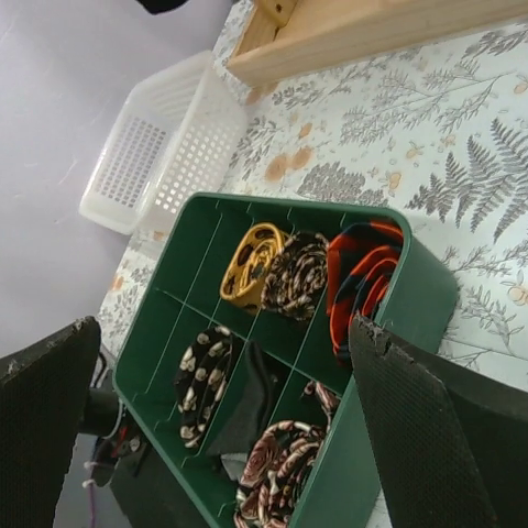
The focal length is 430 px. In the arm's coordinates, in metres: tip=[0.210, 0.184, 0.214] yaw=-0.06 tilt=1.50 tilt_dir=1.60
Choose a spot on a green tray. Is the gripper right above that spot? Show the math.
Green tray: pixel (200, 268)
Going straight down, the gripper lands at: (487, 420)
Gap right in the picture: about -0.204 m
Gap up in the picture: about 0.182 m
Picture right, in the arm's axes = (cos(yaw), sin(yaw)) = (cos(-0.06), sin(-0.06)) = (0.998, -0.060)
Picture up, in the arm's axes = (-sin(yaw), cos(yaw)) = (0.060, 0.998)
Move = gap right * picture right + gap up * picture up = -0.204 * (0.998, -0.060) + 0.182 * (0.060, 0.998) = (-0.193, 0.194) m
Goal = tip + move = (0.210, 0.184) + (-0.193, 0.194) = (0.017, 0.378) m
Length of the move = sqrt((-0.193)^2 + 0.194^2) = 0.274 m
Lined up (within 0.02 m)? 0.274 >= 0.02, so no
